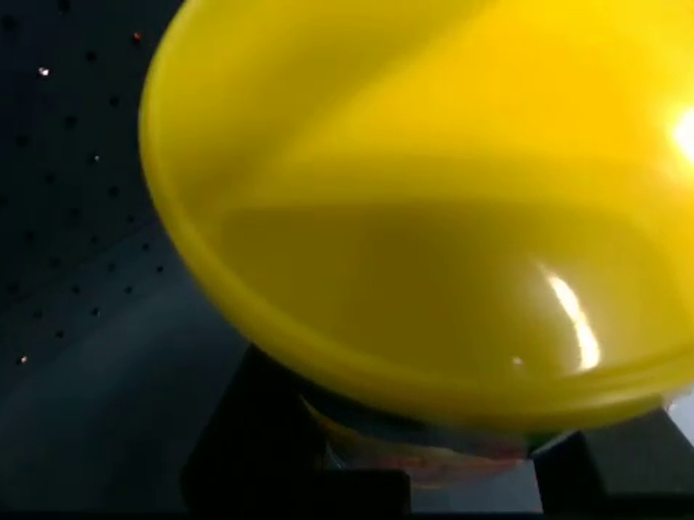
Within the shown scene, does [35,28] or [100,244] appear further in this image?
[100,244]

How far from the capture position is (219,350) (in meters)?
0.323

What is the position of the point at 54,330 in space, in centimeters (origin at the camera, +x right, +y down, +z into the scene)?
(-19.5, 4.7, 33.0)

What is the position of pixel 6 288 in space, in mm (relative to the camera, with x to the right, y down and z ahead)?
(-204, 17, 300)

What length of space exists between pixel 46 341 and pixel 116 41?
0.651 ft

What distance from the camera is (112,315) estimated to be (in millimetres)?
352

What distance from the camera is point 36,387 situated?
323 millimetres

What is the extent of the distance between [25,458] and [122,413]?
0.181 feet

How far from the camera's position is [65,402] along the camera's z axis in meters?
0.312

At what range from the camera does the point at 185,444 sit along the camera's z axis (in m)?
0.280

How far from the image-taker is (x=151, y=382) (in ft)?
1.027

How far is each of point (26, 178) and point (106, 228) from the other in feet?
0.184

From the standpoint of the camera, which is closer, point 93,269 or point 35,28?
point 35,28

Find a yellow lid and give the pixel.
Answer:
(485, 202)

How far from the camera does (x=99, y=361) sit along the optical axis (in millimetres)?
330

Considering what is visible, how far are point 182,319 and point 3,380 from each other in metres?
0.113

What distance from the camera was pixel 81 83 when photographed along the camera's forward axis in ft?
0.911
